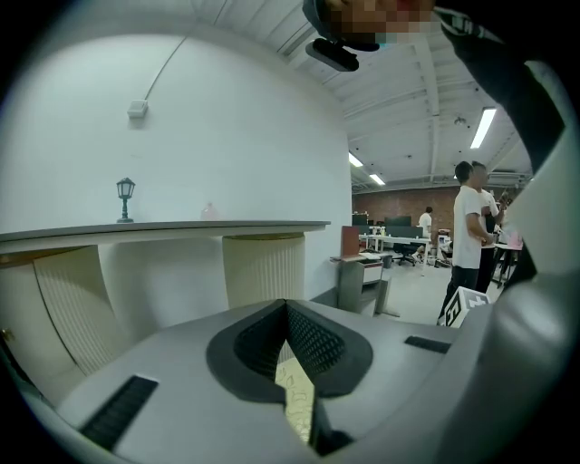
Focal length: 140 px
**Compared with the surface at (164,216), is the surface at (380,152) farther from the camera?**
Yep

**Compared with the surface at (177,206), is the surface at (389,146) farther from the camera?**
Yep

**Compared with the surface at (198,149), is the surface at (238,253) farther from the camera?**
Nope

**Tell me the distance from the viewpoint to the surface at (277,245). A rough figure will do.**
14 inches

**Find the real distance, not the image one, between the surface at (198,149) and the surface at (380,152). A rough figure will do.**
143 inches

